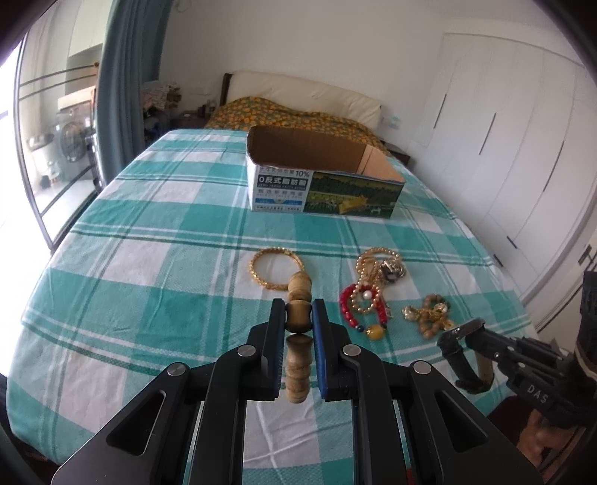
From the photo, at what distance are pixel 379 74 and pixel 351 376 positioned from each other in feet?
9.141

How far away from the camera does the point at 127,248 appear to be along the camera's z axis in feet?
0.792

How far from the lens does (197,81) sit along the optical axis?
1855 millimetres

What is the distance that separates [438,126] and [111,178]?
10.361ft

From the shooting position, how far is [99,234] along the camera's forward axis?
0.244m

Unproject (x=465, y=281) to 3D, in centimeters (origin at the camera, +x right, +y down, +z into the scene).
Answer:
(30.1, 6.0, 33.2)

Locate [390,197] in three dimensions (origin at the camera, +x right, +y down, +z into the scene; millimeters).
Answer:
(168, -90, 385)

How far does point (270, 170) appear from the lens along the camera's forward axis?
12.17 inches

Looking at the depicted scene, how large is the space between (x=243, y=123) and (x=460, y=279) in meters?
1.876

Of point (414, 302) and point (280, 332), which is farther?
point (414, 302)

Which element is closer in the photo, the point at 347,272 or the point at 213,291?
the point at 213,291

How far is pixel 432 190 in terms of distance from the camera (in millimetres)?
2157

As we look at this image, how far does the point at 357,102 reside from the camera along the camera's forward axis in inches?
79.85

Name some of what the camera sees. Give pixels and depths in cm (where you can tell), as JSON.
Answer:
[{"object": "open cardboard box", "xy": [325, 179], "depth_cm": 33.3}, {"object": "gold bead necklace", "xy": [377, 261]}, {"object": "gold bangle", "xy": [276, 269]}, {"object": "red bead bracelet", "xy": [362, 310]}, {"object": "wooden bead bracelet", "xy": [299, 321]}]

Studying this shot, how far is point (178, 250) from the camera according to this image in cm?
26.1

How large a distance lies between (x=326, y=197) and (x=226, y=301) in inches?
8.75

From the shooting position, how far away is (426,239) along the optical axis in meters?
0.403
